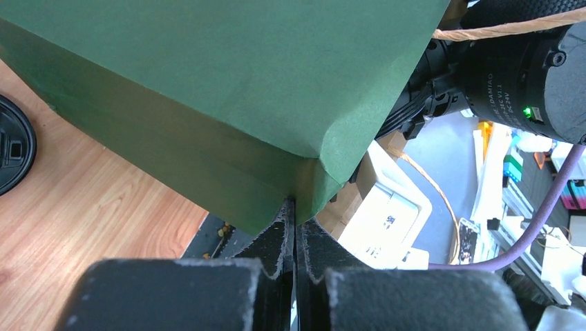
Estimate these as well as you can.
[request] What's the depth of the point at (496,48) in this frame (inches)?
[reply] About 5.1 in.
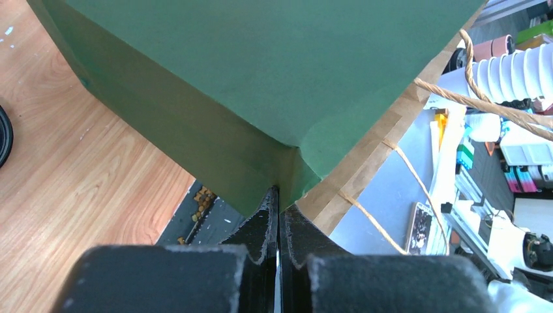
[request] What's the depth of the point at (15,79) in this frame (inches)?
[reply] About 9.6 in.
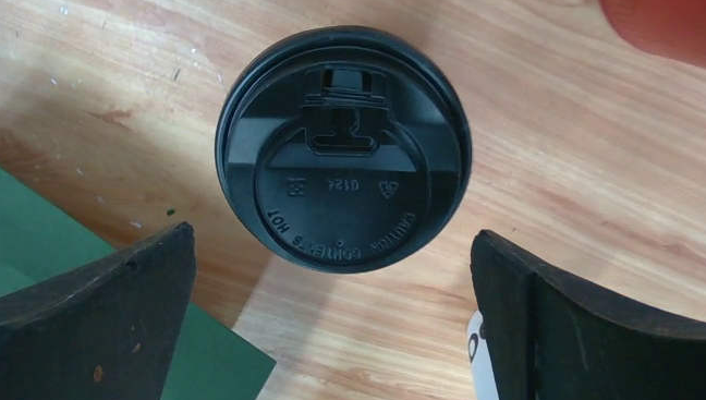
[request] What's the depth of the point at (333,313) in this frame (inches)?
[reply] About 13.0 in.
